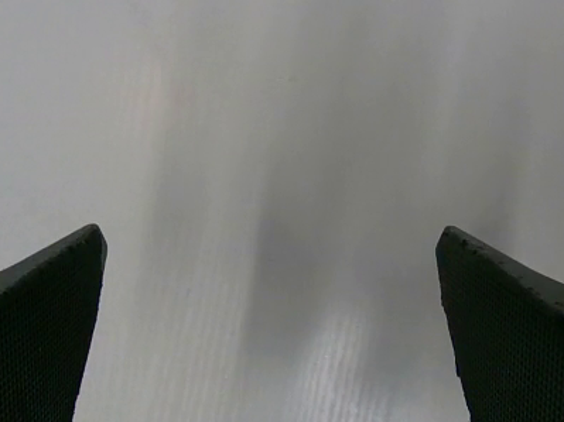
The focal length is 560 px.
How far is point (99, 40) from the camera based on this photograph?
308 millimetres

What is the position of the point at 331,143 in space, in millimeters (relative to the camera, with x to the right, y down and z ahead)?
(23, -31, 259)

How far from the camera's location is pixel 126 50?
0.989 feet

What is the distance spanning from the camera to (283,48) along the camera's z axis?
27.5cm

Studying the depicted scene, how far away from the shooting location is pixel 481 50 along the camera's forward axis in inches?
9.73

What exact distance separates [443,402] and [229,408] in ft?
0.307

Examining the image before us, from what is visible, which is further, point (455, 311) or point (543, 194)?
point (543, 194)

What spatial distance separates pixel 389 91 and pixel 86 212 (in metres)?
0.167

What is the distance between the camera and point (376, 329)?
0.777 ft

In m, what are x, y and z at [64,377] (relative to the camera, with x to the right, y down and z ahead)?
(-0.045, 0.034, 0.111)

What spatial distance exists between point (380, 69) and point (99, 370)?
0.657 feet

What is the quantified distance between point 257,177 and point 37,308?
17.3 cm

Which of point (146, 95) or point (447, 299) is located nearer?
point (447, 299)

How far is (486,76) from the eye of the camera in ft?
0.800

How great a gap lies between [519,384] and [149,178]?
0.731 feet

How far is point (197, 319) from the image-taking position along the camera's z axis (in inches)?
10.36

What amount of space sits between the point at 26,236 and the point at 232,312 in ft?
0.418

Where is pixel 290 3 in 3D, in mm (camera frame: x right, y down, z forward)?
(4, -104, 280)

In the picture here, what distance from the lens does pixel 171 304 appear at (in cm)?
26.8

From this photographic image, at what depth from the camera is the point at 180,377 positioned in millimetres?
260
